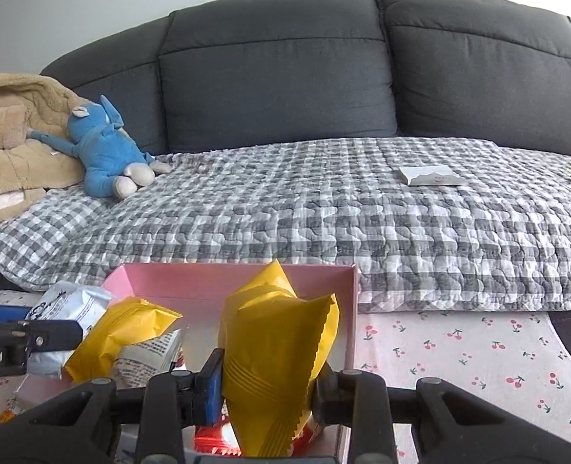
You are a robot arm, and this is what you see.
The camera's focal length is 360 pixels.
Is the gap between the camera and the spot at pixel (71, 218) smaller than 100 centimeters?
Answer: Yes.
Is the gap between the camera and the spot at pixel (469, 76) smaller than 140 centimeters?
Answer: Yes.
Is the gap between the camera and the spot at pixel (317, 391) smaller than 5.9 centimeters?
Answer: No.
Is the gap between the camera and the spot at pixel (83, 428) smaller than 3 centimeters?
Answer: No.
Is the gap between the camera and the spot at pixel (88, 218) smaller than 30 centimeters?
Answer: No.
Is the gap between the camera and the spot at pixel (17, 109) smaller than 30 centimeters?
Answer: No.
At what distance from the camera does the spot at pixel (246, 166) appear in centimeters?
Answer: 67.2 centimeters.
